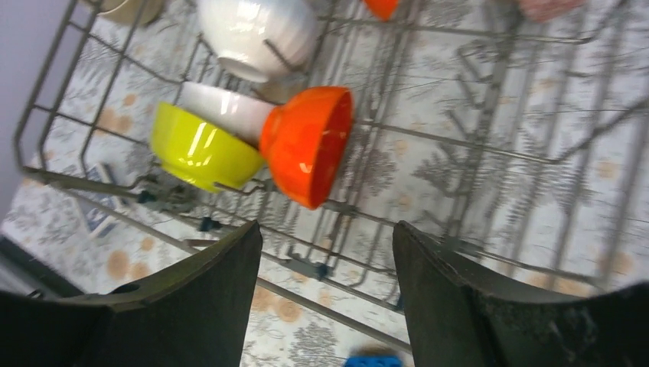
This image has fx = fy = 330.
Measured at the fingertips, my distance to the white bowl @ (239, 22) is 0.220m.
Counting only the direction the gripper points, the orange bowl @ (304, 133) is ahead of the jaw tips by 0.106m.
Measured at the fingertips, my distance to the yellow-green bowl @ (206, 157) is 0.171m.
